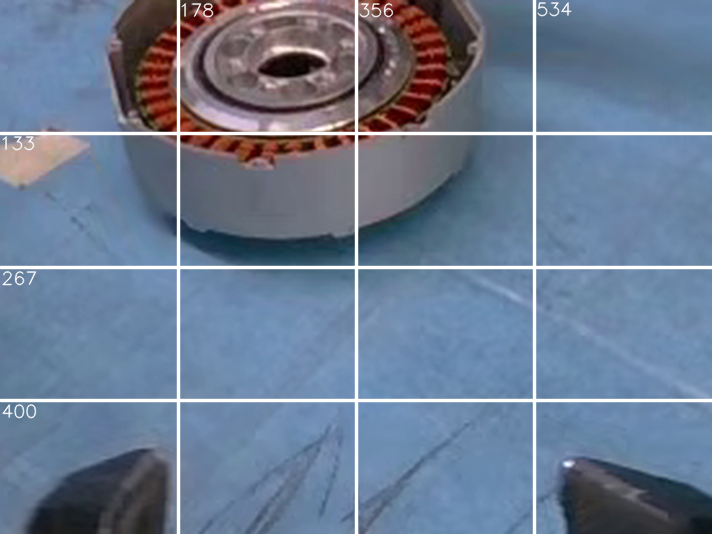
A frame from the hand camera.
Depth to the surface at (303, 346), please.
23 centimetres
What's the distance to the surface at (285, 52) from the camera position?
26 centimetres
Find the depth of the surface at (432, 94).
25 centimetres
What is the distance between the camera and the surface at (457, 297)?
24 centimetres
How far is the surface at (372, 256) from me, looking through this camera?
25 centimetres
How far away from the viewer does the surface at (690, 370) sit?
22 centimetres
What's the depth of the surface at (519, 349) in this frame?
23 centimetres
